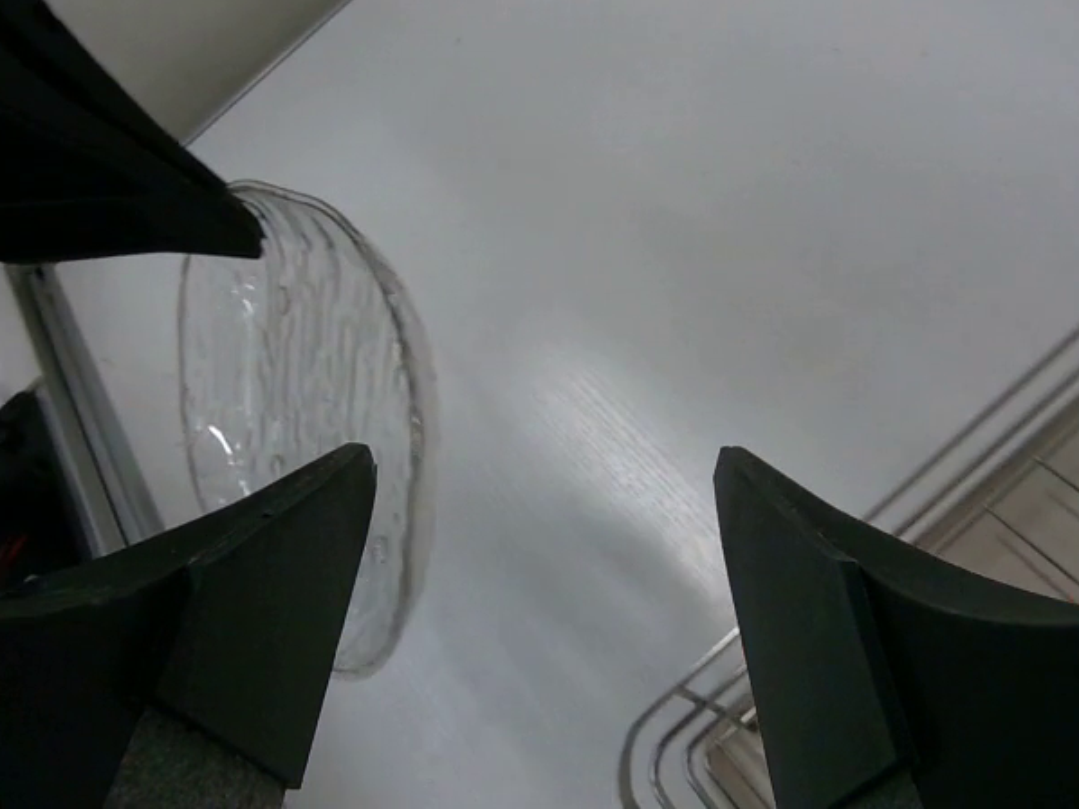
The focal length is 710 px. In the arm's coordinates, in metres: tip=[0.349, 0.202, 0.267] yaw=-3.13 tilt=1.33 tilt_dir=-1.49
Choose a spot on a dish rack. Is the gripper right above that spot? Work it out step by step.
Dish rack: at (1042, 528)
Going straight down, the gripper lands at: (707, 610)
Error right in the picture: about 0.152 m
Error up in the picture: about 0.025 m
Picture right, in the arm's axes = (cos(yaw), sin(yaw)) = (cos(-3.13), sin(-3.13)) = (-1.000, -0.012)
Picture up, in the arm's axes = (-sin(yaw), cos(yaw)) = (0.012, -1.000)
Move = error right * picture right + error up * picture up = 0.152 * (-1.000, -0.012) + 0.025 * (0.012, -1.000) = (-0.152, -0.027) m
New position = tip + move = (0.349, 0.202) + (-0.152, -0.027) = (0.197, 0.175) m
Length of the move = sqrt((-0.152)^2 + (-0.027)^2) = 0.154 m
Lined up (within 0.02 m)? 0.154 >= 0.02, so no
